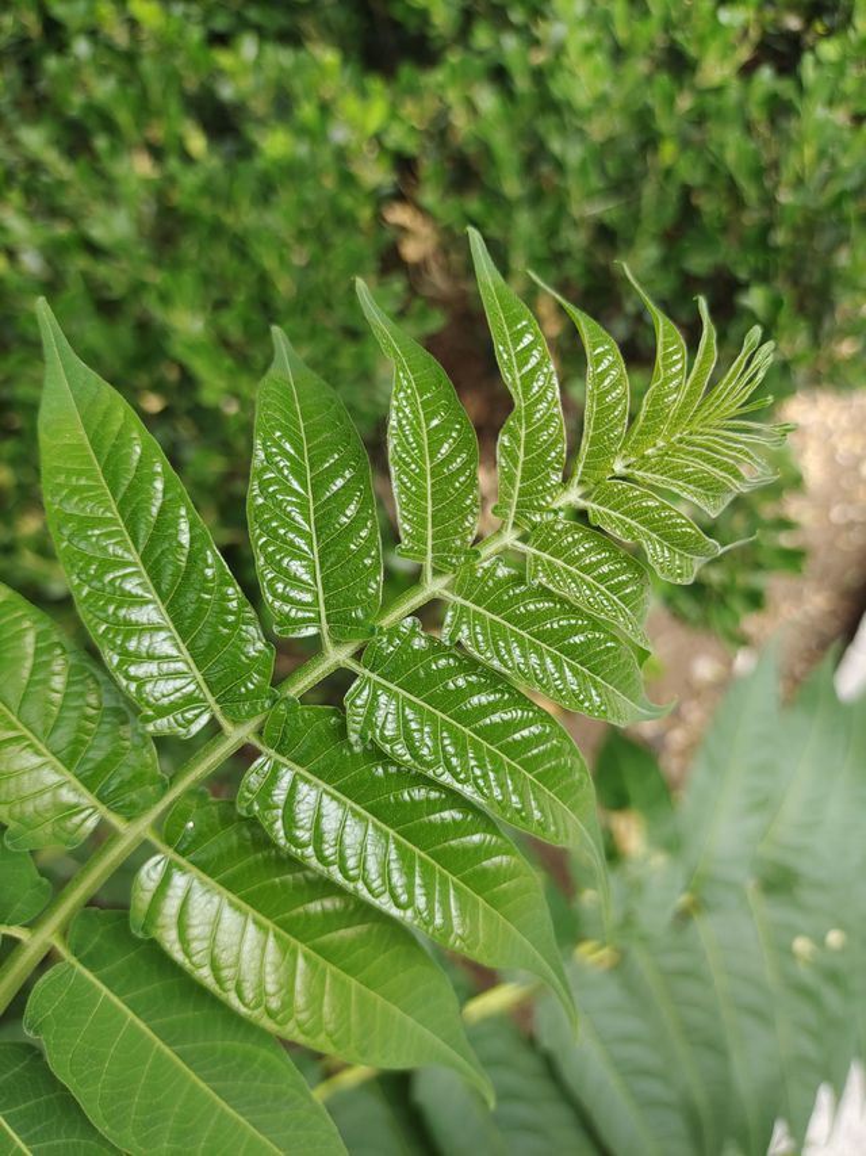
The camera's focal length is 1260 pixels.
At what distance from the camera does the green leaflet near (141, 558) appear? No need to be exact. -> Maybe 25 cm.
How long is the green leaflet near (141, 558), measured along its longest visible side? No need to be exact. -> It comes to about 9 cm.
